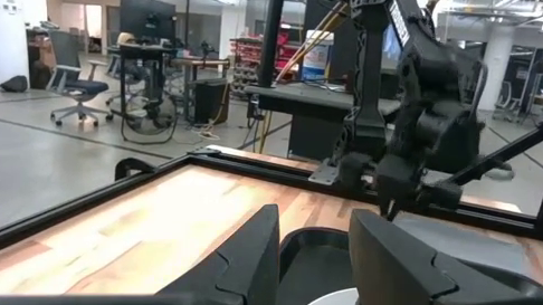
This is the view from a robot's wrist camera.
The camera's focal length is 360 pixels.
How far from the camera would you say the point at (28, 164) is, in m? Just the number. 3.094
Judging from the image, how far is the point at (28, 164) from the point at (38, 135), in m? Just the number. 0.875
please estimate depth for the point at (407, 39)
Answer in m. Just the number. 0.533
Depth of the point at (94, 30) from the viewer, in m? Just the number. 5.213
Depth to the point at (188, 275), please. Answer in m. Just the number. 0.065
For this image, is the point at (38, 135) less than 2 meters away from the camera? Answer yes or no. No
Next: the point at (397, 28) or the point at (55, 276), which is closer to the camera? point at (55, 276)
